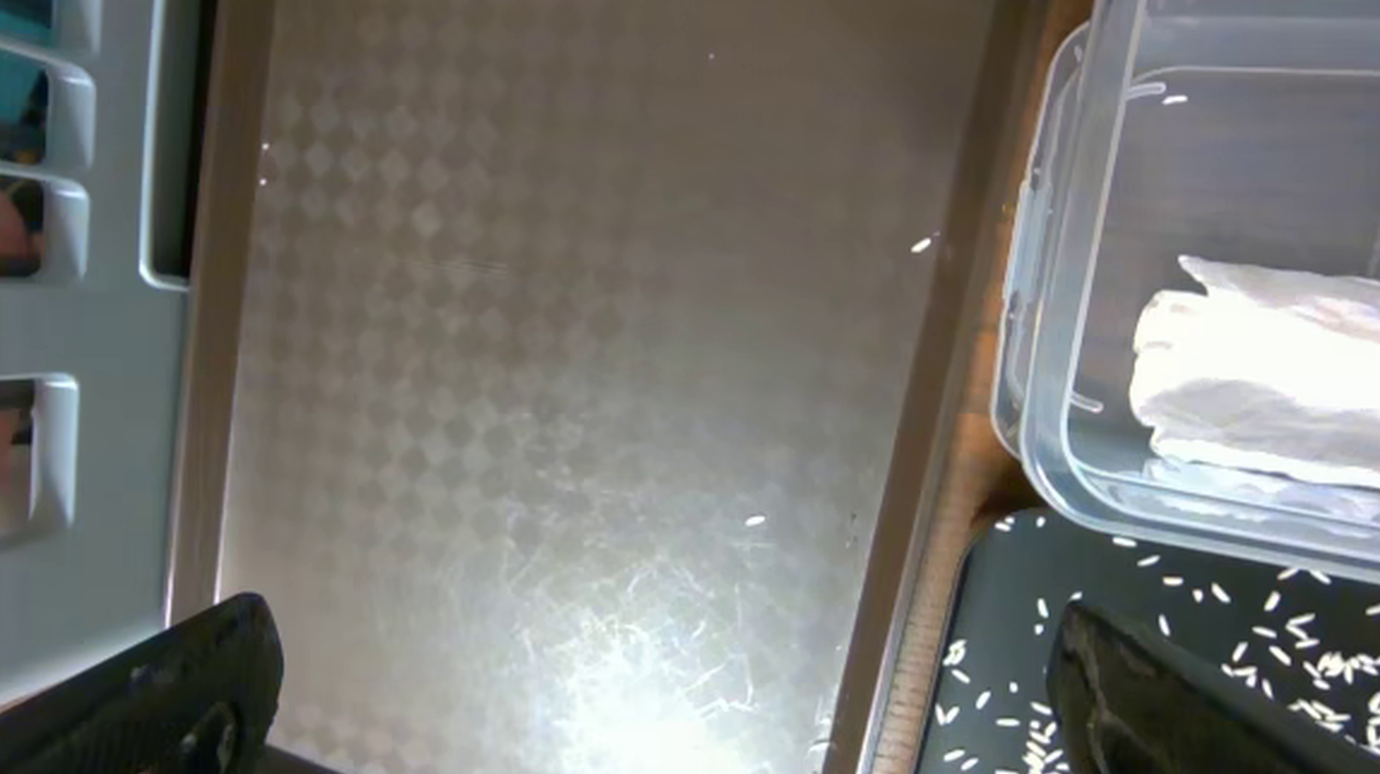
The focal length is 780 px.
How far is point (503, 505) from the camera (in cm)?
30.6
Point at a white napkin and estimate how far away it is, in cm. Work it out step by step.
Location: (1287, 371)
Edges: (1272, 472), (1306, 273)
Size in pixels = √((1306 − 1272)² + (472 − 273)²) = 202 px
Actual size ≈ 5.7 cm
Distance from the camera = focal length × actual size / size in pixels = 780 × 5.7 / 202 = 22.0 cm
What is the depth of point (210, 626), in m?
0.09
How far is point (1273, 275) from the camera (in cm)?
21.9
